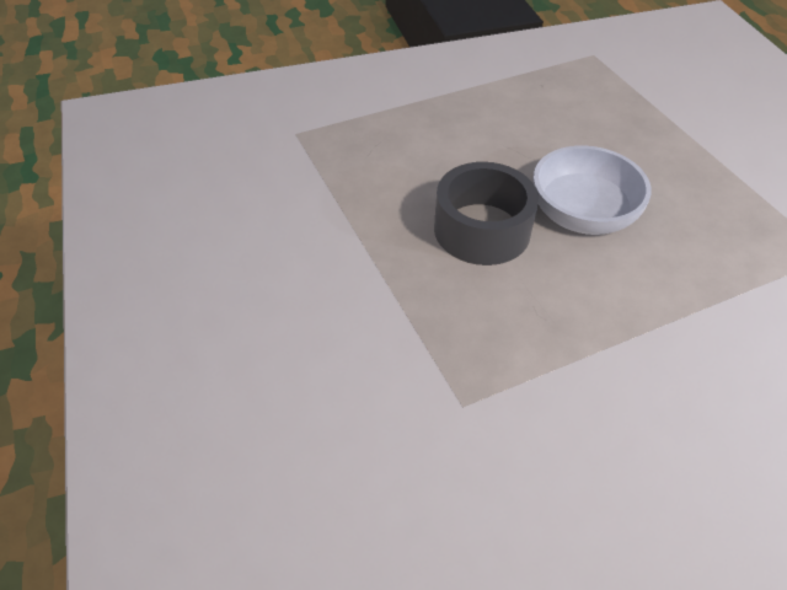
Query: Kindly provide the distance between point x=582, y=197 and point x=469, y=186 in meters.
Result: 0.123 metres
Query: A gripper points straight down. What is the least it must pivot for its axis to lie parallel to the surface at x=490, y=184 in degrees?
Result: 0 degrees
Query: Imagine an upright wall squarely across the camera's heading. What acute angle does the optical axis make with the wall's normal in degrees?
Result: 49 degrees
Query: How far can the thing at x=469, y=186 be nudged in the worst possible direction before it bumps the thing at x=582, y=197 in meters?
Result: 0.011 metres
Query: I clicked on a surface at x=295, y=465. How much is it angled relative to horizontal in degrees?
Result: 0 degrees
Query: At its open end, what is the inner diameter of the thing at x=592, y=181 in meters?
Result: 0.107 metres
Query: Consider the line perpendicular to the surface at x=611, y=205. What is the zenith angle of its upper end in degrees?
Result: 0 degrees
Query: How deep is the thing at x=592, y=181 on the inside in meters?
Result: 0.026 metres
